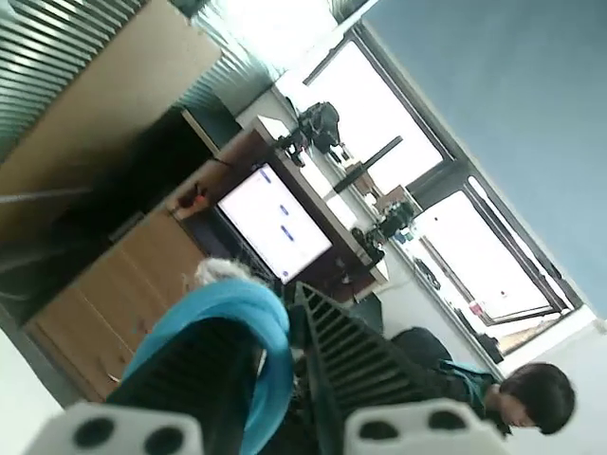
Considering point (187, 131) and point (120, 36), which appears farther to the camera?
point (187, 131)

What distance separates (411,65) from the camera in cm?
177.4

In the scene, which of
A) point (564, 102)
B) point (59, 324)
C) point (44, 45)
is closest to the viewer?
point (44, 45)

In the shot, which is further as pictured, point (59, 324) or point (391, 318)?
point (391, 318)

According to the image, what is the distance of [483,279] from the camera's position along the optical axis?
199.3cm

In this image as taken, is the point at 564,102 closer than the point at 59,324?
No

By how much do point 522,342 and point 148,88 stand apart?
73.85 inches

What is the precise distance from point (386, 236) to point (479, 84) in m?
0.927

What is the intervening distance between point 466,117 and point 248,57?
2.936 feet

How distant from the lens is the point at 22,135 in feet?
3.361

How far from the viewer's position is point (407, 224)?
1.163 meters

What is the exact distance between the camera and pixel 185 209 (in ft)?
3.934

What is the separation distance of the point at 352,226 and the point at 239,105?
88.2 cm

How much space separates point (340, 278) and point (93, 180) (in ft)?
2.908

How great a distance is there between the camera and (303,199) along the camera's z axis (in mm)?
1295

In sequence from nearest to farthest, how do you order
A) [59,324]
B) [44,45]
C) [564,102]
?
[44,45]
[59,324]
[564,102]

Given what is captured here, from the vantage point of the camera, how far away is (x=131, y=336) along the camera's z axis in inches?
47.90

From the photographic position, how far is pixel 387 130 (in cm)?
196.8

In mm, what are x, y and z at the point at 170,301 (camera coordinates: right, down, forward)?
(-394, 206, 1187)

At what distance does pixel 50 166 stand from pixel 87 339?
502mm

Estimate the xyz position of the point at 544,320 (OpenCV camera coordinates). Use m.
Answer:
(1.063, 0.426, 1.964)

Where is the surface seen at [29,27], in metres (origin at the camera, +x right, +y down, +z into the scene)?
(-0.542, -0.385, 0.814)

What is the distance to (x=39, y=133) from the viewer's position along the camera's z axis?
1064mm
